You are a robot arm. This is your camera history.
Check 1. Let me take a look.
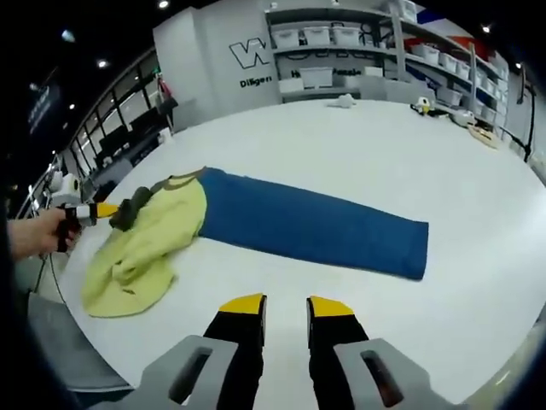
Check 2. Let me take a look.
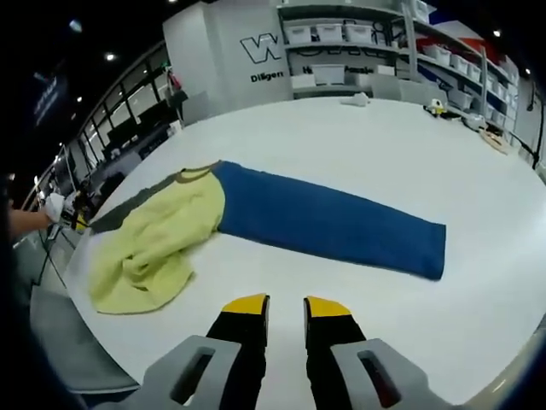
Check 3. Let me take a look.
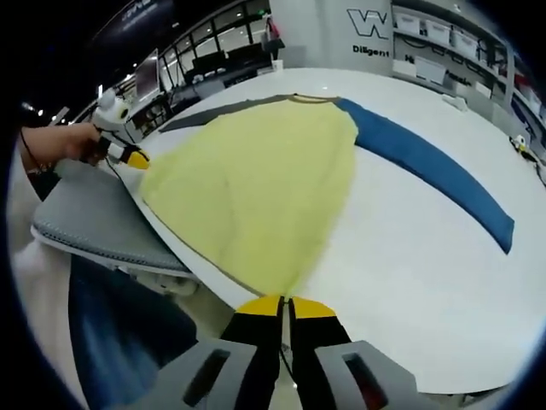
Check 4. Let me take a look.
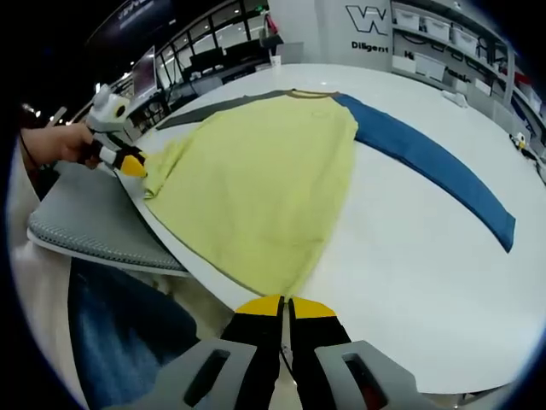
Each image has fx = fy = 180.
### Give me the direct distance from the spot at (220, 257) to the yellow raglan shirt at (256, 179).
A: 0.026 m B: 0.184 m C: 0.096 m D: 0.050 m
C

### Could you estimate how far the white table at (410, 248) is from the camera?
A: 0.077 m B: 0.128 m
B

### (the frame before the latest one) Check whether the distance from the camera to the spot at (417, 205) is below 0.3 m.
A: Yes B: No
A

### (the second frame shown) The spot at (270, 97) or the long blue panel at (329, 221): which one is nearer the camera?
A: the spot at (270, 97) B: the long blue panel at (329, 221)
B

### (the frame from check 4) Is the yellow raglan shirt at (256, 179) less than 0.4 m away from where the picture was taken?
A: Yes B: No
A

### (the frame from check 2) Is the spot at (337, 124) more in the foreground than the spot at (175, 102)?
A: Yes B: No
A

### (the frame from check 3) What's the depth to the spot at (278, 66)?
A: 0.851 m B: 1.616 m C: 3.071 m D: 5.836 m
A

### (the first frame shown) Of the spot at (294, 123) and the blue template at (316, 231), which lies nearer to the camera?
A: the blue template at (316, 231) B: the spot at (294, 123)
A

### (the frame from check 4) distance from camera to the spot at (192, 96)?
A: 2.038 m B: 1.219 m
A

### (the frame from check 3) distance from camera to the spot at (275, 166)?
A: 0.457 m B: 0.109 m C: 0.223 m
C

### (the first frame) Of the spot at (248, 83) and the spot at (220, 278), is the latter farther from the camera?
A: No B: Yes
A

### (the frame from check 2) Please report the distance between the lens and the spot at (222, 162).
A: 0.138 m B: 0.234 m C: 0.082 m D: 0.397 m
D

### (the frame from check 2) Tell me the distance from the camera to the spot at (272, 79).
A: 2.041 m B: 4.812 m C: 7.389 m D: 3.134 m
A

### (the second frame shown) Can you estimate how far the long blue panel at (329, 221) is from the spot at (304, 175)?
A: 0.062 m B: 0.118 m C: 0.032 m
B

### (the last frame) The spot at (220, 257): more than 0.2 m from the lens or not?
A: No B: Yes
A

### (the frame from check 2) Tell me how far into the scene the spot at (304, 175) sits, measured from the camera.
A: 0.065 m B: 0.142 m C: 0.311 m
C

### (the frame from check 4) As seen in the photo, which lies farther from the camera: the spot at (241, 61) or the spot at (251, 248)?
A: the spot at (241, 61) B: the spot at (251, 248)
A

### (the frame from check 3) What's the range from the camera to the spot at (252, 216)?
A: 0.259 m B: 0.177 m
B

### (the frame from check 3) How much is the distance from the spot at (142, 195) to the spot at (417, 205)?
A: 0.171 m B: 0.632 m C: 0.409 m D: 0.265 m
C

